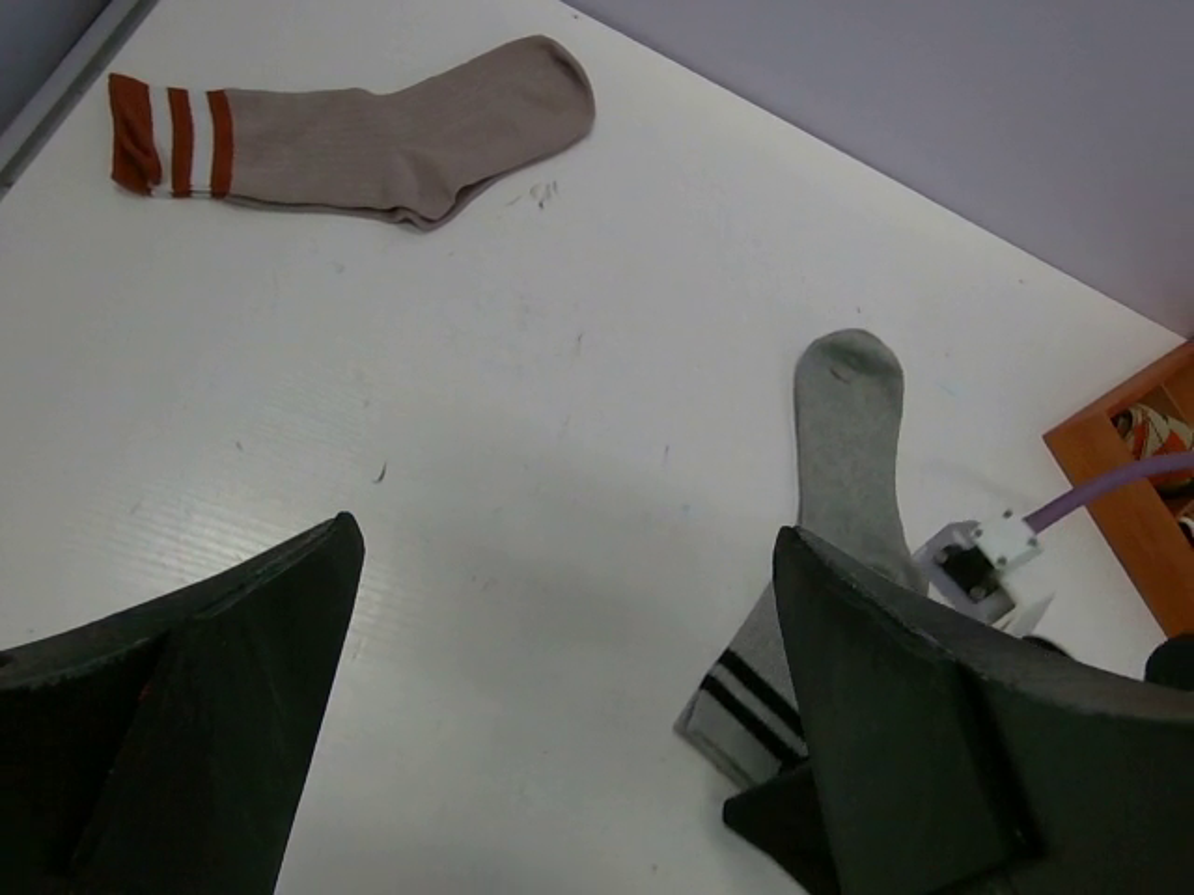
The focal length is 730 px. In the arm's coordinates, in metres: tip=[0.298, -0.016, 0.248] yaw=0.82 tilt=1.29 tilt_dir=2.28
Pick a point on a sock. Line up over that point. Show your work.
Sock: pixel (407, 157)
Spot straight below the gripper: (409, 658)
Offset right in the image ~ -0.035 m
Offset up in the image ~ 0.284 m
Image right, in the arm's axes = (cos(yaw), sin(yaw)) = (cos(0.82), sin(0.82)) = (0.682, 0.731)
Image up, in the arm's axes = (-sin(yaw), cos(yaw)) = (-0.731, 0.682)
Move = offset right * image right + offset up * image up = -0.035 * (0.682, 0.731) + 0.284 * (-0.731, 0.682) = (-0.231, 0.168) m
New position = tip + move = (0.298, -0.016) + (-0.231, 0.168) = (0.067, 0.152) m
Distance to move = sqrt((-0.231)**2 + 0.168**2) = 0.286 m
Lined up to begin with (within 0.02 m)? 0.286 >= 0.02, so no
